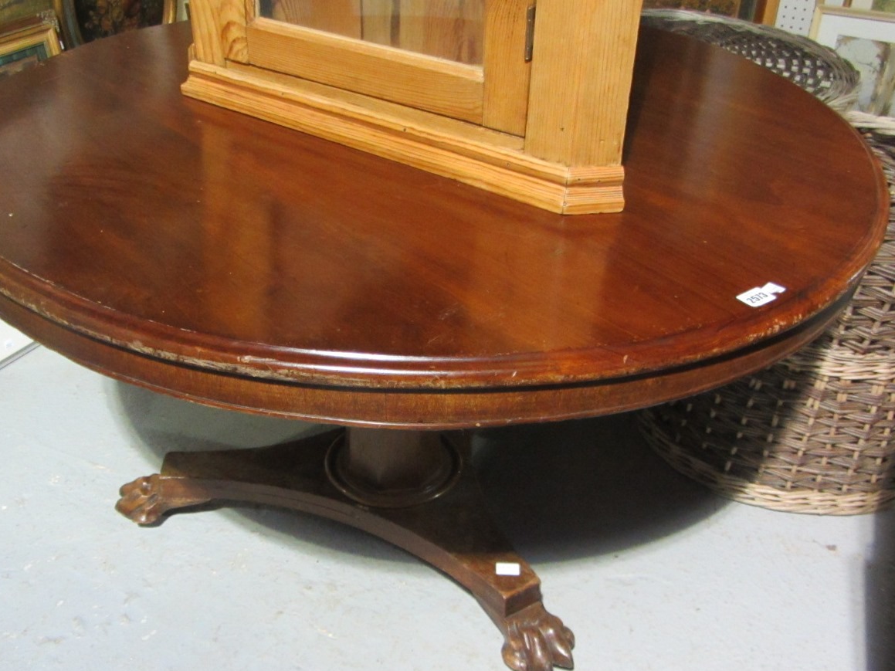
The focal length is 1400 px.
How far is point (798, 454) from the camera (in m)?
1.695
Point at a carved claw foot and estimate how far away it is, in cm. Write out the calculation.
Pixel: (537, 642)
Opposite edges: (507, 617), (571, 668)
Size in the image = √((571 − 507)² + (668 − 617)²) = 82 px
True size ≈ 9.0 cm
Depth = focal length × true size ÷ size in the image = 1400 × 9.0 ÷ 82 = 153.7 cm
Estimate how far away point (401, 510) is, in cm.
164.0
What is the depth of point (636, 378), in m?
1.138
